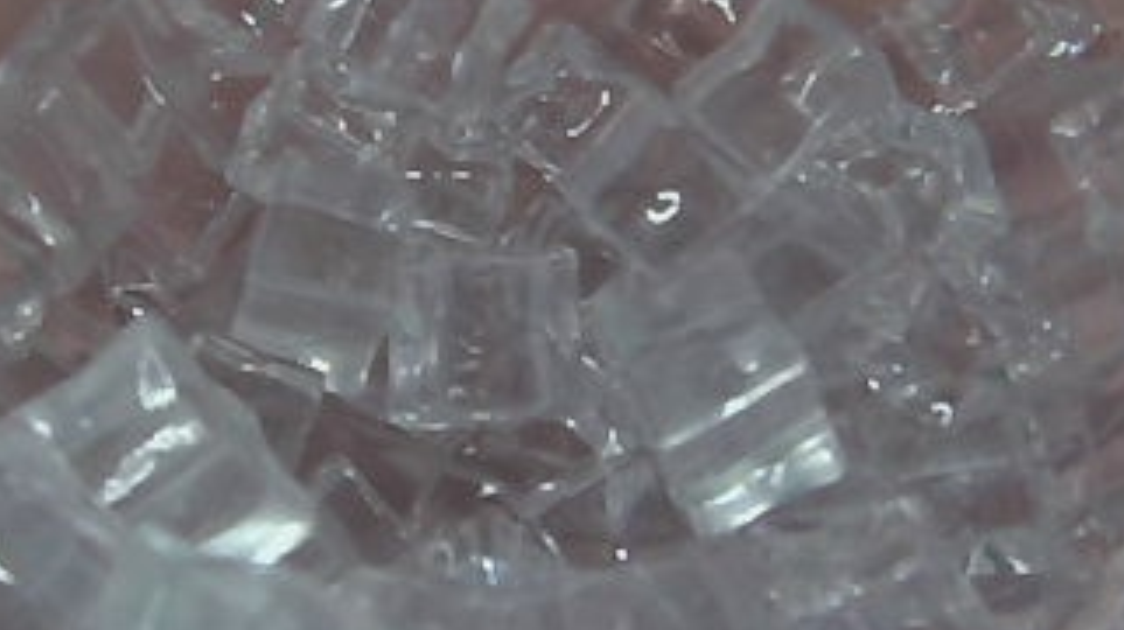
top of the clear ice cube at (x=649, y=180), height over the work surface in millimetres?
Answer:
Its top is 49 millimeters up.
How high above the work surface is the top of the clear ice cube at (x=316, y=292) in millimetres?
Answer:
It reaches 48 millimeters.
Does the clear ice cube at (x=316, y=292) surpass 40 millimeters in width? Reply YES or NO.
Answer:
NO
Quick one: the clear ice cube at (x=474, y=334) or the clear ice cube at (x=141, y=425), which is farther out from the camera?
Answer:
The clear ice cube at (x=474, y=334) is the more distant one.
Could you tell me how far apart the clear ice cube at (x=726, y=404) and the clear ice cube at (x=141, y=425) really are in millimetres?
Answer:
roughly 73 millimeters
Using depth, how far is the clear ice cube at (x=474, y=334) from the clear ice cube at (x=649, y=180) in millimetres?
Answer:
Estimated: 35 millimeters.
